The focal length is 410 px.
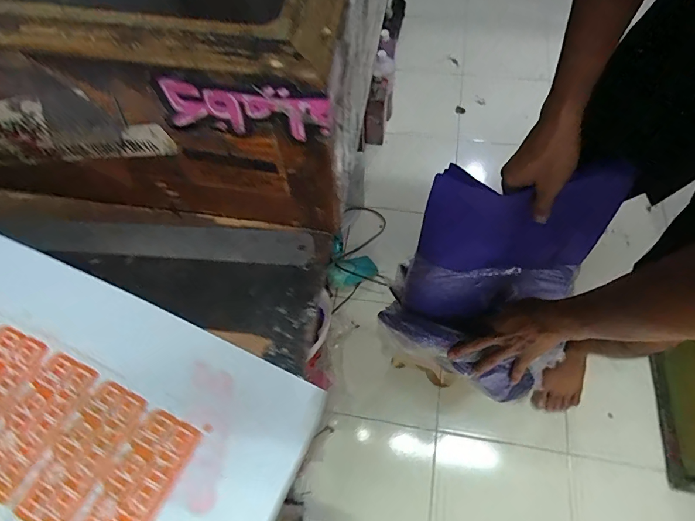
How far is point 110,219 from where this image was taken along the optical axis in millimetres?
345

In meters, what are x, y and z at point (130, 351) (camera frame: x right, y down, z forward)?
(-0.154, 0.065, 0.288)

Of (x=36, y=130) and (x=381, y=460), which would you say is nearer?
(x=36, y=130)

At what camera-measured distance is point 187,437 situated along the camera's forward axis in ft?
0.867

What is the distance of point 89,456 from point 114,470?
2.0 cm

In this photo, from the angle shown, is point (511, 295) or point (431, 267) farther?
point (511, 295)

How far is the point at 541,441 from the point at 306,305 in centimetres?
90.5

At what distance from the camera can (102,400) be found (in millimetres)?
277

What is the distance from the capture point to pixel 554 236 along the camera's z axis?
51.8 cm

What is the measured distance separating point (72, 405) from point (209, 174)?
184mm

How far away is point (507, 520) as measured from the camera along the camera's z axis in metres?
0.894

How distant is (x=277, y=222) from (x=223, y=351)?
0.110 m

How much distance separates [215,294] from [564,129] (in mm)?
386

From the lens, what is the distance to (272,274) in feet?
1.021

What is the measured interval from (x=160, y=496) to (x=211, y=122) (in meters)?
0.229

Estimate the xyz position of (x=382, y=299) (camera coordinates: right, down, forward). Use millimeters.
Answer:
(93, 105, 1089)

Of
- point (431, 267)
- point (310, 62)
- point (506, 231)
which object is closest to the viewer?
point (310, 62)

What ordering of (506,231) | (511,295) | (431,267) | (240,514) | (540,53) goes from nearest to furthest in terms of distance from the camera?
(240,514) < (506,231) < (431,267) < (511,295) < (540,53)

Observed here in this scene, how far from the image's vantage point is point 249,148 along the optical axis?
251 millimetres

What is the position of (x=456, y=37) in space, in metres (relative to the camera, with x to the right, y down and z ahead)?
(0.442, -0.903, 1.647)

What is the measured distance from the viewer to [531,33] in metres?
1.707

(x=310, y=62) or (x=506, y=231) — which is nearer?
(x=310, y=62)

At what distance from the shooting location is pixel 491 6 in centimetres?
167.3
